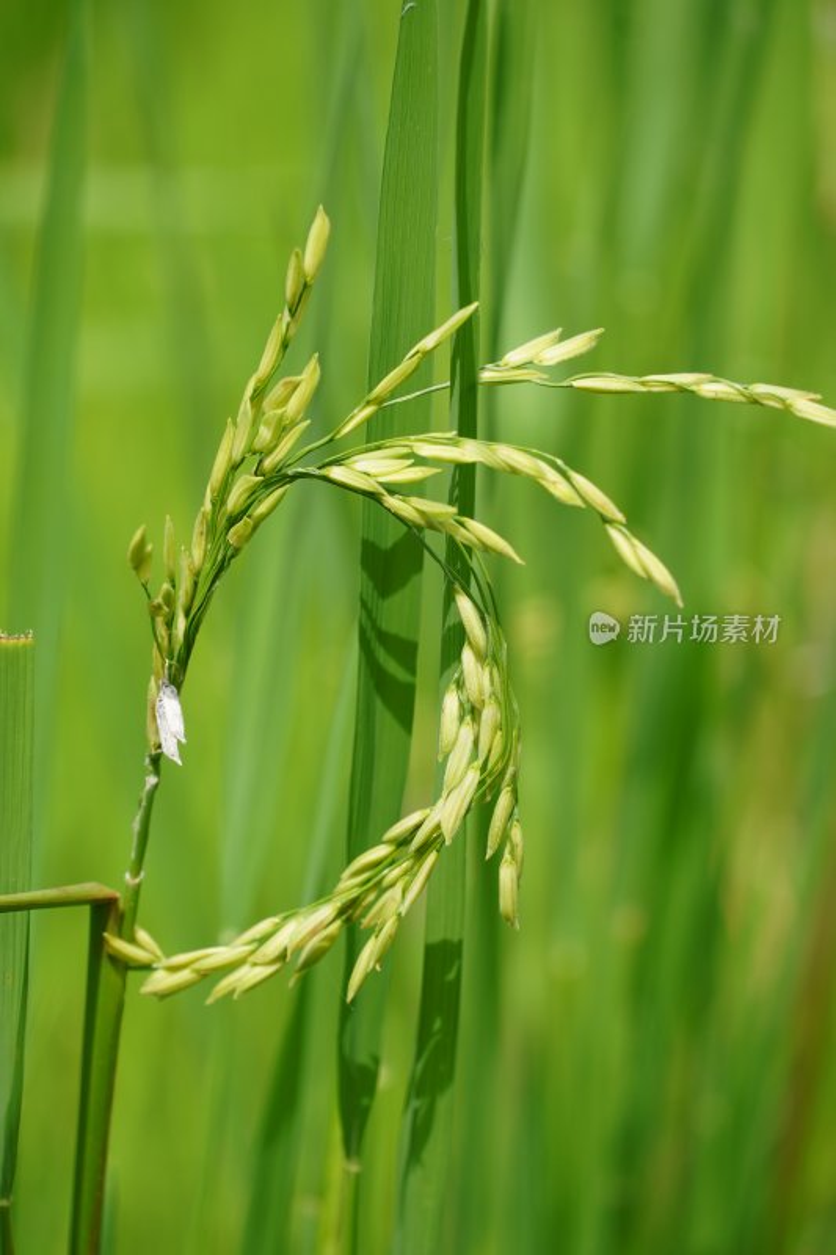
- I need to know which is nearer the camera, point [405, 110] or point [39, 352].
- point [405, 110]
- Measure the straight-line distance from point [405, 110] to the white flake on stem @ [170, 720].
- 8.9 cm
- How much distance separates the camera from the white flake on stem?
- 23.5 cm
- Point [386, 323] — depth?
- 25.3 cm
